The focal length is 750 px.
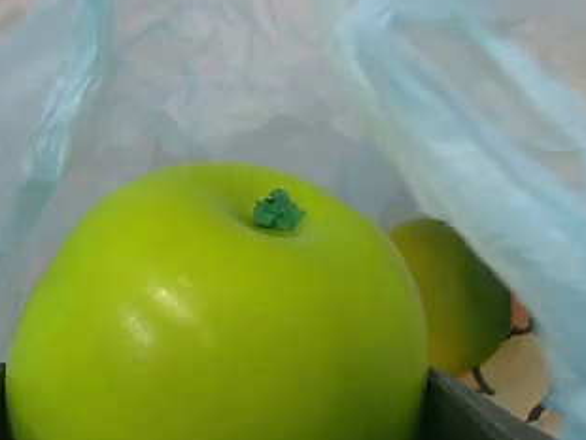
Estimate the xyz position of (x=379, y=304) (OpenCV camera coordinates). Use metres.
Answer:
(0.014, 0.014, 0.121)

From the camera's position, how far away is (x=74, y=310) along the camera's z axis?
113 millimetres

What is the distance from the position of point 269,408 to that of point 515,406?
0.964 feet

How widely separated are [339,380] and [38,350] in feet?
0.158

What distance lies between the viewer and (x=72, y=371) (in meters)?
0.110

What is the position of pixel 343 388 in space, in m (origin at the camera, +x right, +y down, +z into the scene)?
(0.008, 0.026, 0.112)

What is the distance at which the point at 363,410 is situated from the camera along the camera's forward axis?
0.115 m

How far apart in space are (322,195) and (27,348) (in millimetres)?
58

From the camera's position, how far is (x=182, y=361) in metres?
0.106

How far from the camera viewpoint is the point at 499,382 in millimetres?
375

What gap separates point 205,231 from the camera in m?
0.116

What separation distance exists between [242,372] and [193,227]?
0.081 feet

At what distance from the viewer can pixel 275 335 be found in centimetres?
10.9

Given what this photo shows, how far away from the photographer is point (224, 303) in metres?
0.108

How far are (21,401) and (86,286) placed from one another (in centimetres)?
2.4

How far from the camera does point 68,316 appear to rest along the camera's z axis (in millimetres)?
113

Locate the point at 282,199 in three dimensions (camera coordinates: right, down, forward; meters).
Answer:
(-0.002, -0.003, 0.126)
